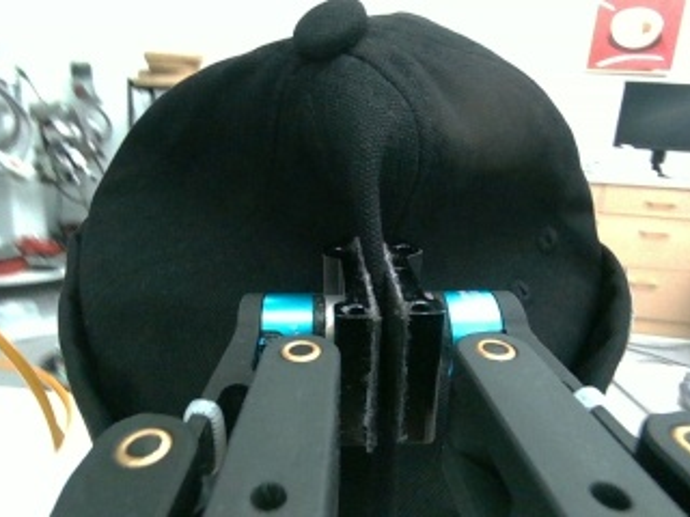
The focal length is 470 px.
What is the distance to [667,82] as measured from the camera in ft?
9.094

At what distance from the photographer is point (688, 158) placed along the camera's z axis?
9.229ft

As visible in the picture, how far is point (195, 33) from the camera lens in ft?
9.885

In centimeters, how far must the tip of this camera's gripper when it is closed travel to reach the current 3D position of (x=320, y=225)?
1.7

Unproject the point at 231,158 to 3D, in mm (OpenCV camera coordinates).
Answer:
(-29, -25, 117)

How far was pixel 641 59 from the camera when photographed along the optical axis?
276.5 cm

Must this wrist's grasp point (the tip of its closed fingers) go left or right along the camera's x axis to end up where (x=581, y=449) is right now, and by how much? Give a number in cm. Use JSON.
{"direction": "right", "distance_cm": 2.4}

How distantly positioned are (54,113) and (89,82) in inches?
14.64

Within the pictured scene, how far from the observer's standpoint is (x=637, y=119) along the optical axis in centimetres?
282.0

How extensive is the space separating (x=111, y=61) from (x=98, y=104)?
0.998ft

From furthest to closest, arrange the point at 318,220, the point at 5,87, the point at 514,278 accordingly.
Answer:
the point at 5,87, the point at 514,278, the point at 318,220

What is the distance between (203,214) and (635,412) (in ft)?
6.792

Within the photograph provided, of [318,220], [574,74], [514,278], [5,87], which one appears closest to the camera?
[318,220]

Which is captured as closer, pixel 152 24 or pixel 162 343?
pixel 162 343

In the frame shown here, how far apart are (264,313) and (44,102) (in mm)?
3406

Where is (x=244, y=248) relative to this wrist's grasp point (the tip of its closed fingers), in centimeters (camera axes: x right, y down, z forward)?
(-2.8, -0.9, 0.5)

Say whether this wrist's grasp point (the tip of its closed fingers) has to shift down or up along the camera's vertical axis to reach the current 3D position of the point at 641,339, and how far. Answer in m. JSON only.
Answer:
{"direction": "down", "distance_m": 0.437}

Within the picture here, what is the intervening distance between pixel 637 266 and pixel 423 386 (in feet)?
9.769

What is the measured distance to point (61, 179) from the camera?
106.46 inches

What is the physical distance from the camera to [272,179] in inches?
4.46

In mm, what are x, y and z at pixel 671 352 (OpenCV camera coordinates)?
(1685, 486, 2505)

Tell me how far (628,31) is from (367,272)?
3.356m

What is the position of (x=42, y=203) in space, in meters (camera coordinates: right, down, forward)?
(-1.962, -0.356, 2.914)

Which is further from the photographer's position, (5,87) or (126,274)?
(5,87)

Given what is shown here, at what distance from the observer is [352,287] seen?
0.091 meters

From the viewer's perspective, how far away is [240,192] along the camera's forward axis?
117 millimetres

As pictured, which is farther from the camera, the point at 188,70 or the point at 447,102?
the point at 188,70
